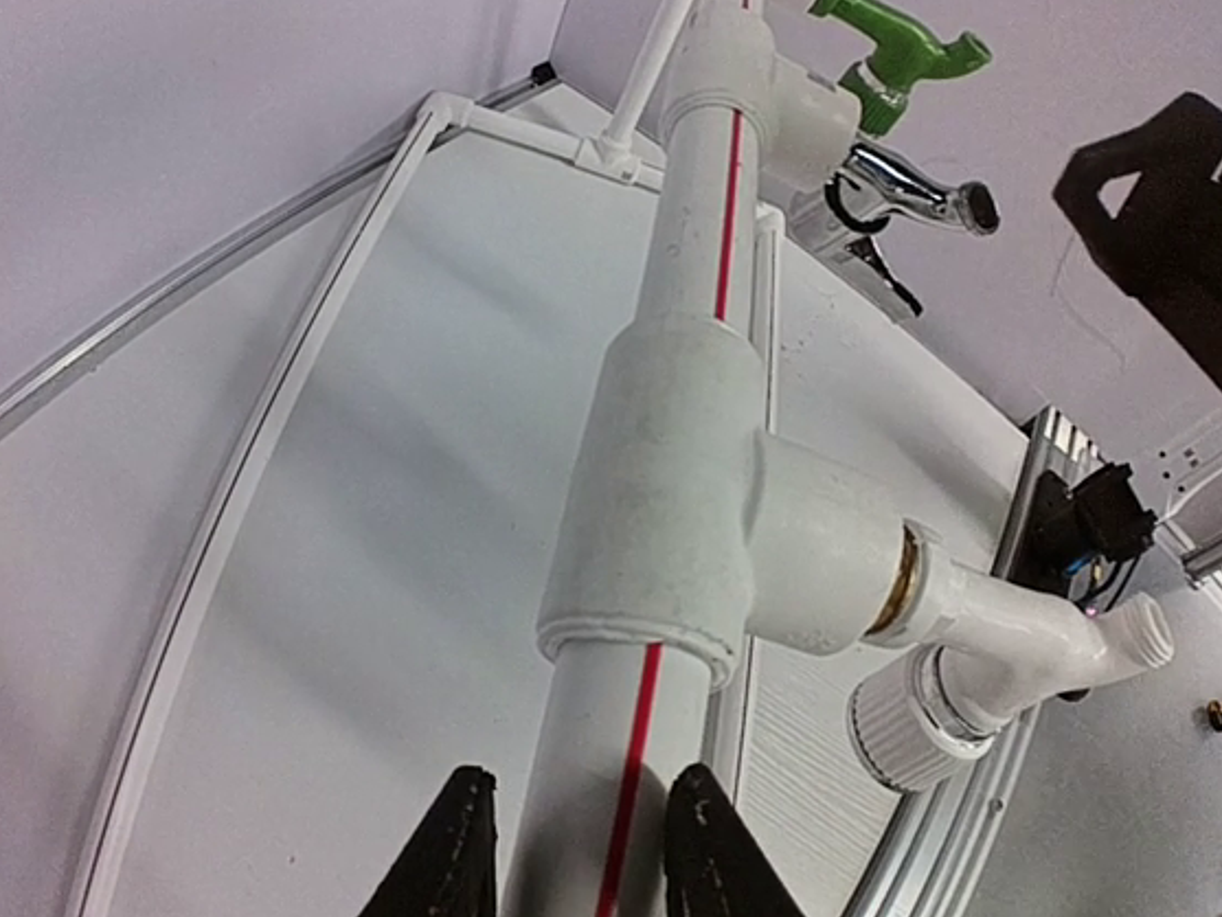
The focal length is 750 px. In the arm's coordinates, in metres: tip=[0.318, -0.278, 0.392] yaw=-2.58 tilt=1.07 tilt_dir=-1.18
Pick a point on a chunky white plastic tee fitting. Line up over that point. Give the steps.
Chunky white plastic tee fitting: at (663, 492)
Spot straight below the gripper: (585, 794)
Error right in the image ~ 0.012 m
Error up in the image ~ 0.047 m
Image right, in the arm's axes = (cos(yaw), sin(yaw)) = (cos(-2.58), sin(-2.58)) = (-0.846, -0.533)
Image up, in the arm's axes = (-sin(yaw), cos(yaw)) = (0.533, -0.846)
Move = error right * image right + error up * image up = 0.012 * (-0.846, -0.533) + 0.047 * (0.533, -0.846) = (0.015, -0.046) m
Goal = tip + move = (0.318, -0.278) + (0.015, -0.046) = (0.333, -0.324) m
Length of the move = sqrt(0.015**2 + (-0.046)**2) = 0.048 m
Lined up to begin with (within 0.02 m)? 0.048 >= 0.02, so no
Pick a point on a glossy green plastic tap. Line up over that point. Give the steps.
Glossy green plastic tap: at (894, 53)
Spot straight below the gripper: (585, 794)
Error right in the image ~ 0.167 m
Error up in the image ~ 0.325 m
Image right, in the arm's axes = (cos(yaw), sin(yaw)) = (cos(-2.58), sin(-2.58)) = (-0.846, -0.533)
Image up, in the arm's axes = (-sin(yaw), cos(yaw)) = (0.533, -0.846)
Move = error right * image right + error up * image up = 0.167 * (-0.846, -0.533) + 0.325 * (0.533, -0.846) = (0.032, -0.364) m
Goal = tip + move = (0.318, -0.278) + (0.032, -0.364) = (0.350, -0.642) m
Length of the move = sqrt(0.032**2 + (-0.364)**2) = 0.365 m
Lined up to begin with (within 0.02 m)? 0.365 >= 0.02, so no
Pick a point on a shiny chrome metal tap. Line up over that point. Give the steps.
Shiny chrome metal tap: at (915, 185)
Spot straight below the gripper: (585, 794)
Error right in the image ~ 0.118 m
Error up in the image ~ 0.183 m
Image right, in the arm's axes = (cos(yaw), sin(yaw)) = (cos(-2.58), sin(-2.58)) = (-0.846, -0.533)
Image up, in the arm's axes = (-sin(yaw), cos(yaw)) = (0.533, -0.846)
Move = error right * image right + error up * image up = 0.118 * (-0.846, -0.533) + 0.183 * (0.533, -0.846) = (-0.002, -0.218) m
Goal = tip + move = (0.318, -0.278) + (-0.002, -0.218) = (0.316, -0.496) m
Length of the move = sqrt((-0.002)**2 + (-0.218)**2) = 0.218 m
Lined up to begin with (within 0.02 m)? 0.218 >= 0.02, so no
